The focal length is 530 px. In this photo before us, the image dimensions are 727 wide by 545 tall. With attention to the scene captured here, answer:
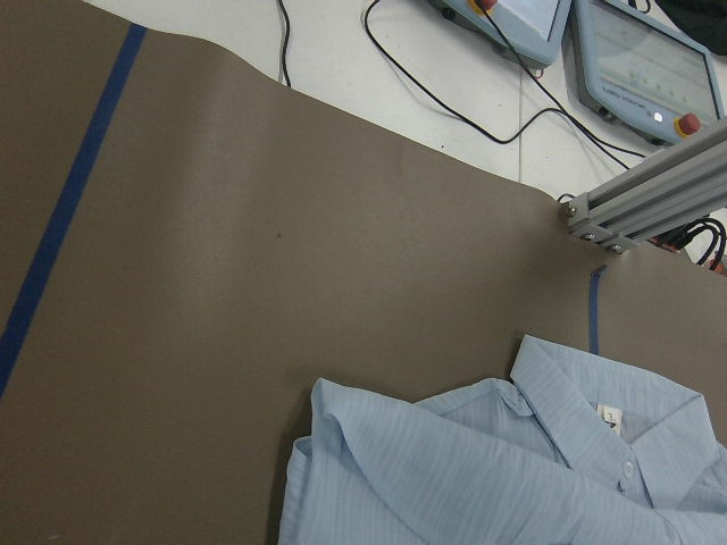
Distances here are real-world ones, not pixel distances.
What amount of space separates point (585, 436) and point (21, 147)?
419 millimetres

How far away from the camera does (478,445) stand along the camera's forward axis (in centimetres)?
35.3

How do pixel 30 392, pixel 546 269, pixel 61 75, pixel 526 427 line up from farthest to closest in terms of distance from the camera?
pixel 546 269, pixel 526 427, pixel 61 75, pixel 30 392

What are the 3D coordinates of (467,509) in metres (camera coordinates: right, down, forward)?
(0.066, 0.149, 0.338)

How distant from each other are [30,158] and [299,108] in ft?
0.57

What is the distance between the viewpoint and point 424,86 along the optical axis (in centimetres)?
60.3

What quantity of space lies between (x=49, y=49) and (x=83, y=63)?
0.76 inches

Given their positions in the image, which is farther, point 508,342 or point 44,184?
point 508,342

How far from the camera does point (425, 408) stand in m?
0.35

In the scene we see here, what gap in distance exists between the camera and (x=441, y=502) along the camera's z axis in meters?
0.33

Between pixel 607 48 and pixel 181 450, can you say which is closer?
pixel 181 450

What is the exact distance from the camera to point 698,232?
0.65 meters

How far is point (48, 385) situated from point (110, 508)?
6.7 centimetres

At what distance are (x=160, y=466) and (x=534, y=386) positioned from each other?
25.7 centimetres

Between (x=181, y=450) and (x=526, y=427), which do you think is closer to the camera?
(x=181, y=450)

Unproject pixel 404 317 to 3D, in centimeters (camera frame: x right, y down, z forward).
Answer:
(2.8, 2.9, 36.5)

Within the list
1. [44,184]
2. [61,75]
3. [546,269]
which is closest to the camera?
[44,184]

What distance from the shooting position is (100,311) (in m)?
0.28

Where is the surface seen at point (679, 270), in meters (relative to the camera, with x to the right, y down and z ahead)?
(0.313, -0.005, 0.522)

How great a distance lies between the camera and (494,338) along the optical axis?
0.39 m

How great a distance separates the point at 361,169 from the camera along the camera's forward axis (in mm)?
389

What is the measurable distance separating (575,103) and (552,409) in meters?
0.49

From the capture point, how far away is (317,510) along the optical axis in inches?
11.63
